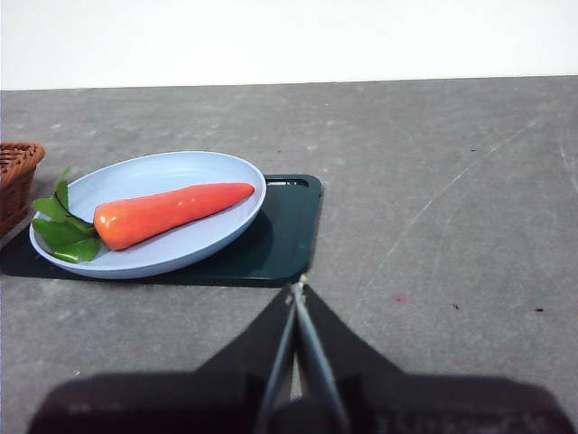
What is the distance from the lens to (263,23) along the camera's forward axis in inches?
26.98

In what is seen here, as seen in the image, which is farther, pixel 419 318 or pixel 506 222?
pixel 506 222

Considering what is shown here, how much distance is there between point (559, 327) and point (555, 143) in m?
0.284

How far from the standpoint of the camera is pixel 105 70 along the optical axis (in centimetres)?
77.4

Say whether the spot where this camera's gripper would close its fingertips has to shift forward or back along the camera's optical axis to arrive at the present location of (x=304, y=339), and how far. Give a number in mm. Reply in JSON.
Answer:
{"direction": "back", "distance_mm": 18}

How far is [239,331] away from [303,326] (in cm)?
17.8

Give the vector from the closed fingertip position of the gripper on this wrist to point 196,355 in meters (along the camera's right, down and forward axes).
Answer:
(-0.064, 0.059, 0.134)

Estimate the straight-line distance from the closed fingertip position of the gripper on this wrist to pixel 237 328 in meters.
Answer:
0.162

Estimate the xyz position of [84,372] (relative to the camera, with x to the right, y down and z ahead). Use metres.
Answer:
(-0.131, 0.097, 0.253)

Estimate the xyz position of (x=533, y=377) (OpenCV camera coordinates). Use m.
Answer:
(0.132, 0.090, 0.228)

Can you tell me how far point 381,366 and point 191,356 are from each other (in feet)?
0.666

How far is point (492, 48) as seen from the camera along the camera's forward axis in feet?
2.144

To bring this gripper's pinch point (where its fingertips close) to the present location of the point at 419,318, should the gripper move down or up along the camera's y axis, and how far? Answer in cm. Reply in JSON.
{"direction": "down", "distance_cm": 3.8}

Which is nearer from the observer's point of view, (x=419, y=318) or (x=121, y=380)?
(x=121, y=380)

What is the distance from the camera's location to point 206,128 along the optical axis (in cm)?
57.9

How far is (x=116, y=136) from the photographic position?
0.576m

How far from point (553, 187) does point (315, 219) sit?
22.6 centimetres

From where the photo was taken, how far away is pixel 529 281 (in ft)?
0.941

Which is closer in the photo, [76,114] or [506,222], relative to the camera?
[506,222]

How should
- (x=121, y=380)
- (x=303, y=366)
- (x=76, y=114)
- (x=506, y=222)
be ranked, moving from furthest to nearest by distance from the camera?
(x=76, y=114) > (x=506, y=222) > (x=303, y=366) > (x=121, y=380)

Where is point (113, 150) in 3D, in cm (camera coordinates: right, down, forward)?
(-23.9, -8.5, 53.6)

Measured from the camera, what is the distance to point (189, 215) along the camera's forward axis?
1.156 ft

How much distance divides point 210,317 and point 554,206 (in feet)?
1.002

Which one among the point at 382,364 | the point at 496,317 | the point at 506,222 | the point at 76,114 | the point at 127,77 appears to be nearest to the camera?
the point at 382,364

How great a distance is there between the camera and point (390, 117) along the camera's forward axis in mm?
564

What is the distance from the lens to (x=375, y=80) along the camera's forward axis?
2.321 feet

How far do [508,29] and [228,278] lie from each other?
606 millimetres
